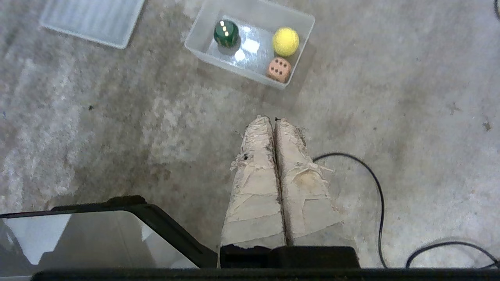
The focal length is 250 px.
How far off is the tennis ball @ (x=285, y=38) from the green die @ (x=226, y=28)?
14.5 centimetres
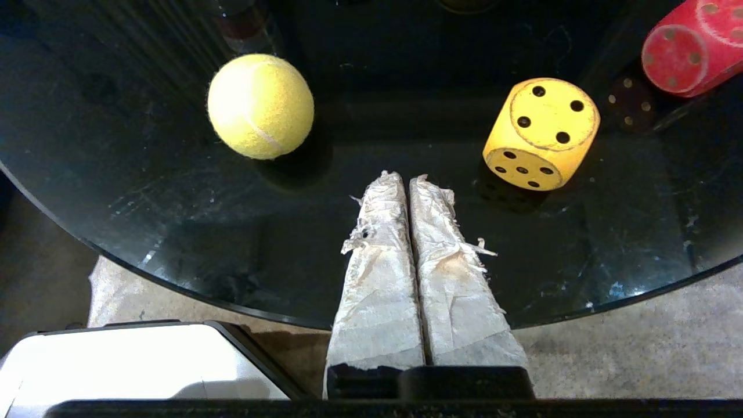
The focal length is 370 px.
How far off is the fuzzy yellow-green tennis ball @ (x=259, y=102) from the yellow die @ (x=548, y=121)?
15.9 centimetres
